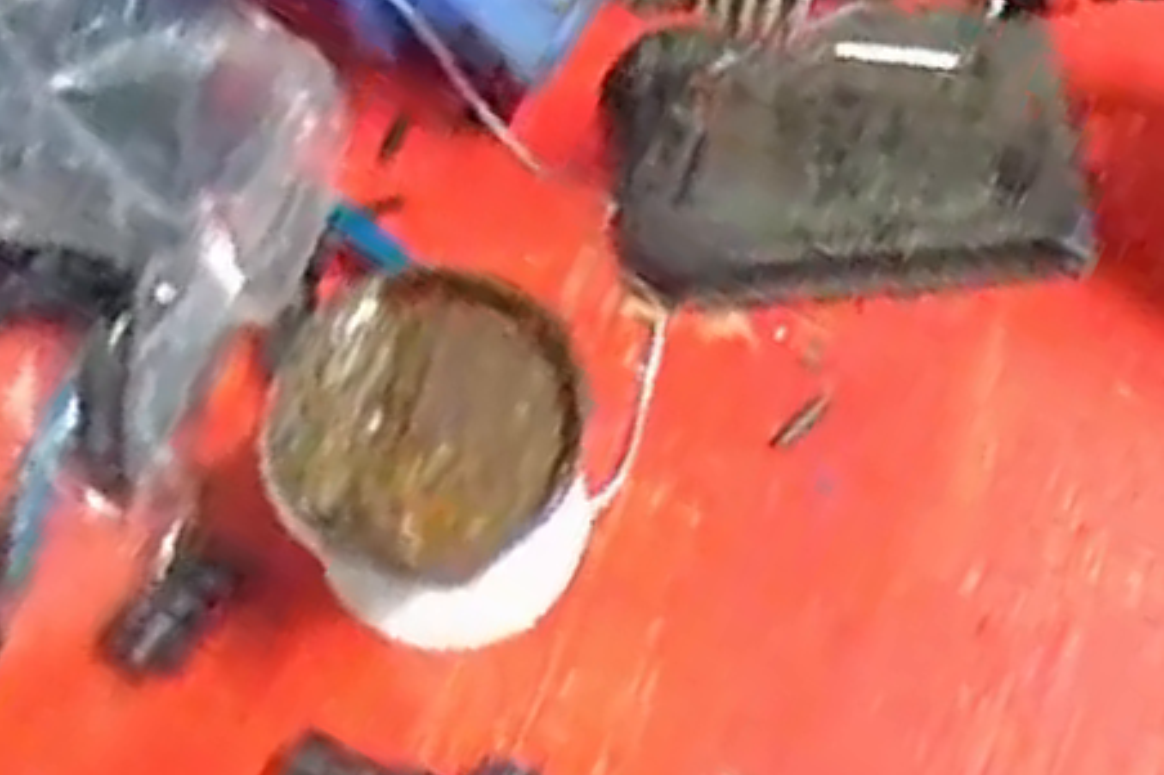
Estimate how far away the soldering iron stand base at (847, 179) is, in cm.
45.7
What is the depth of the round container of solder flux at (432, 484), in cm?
39.2
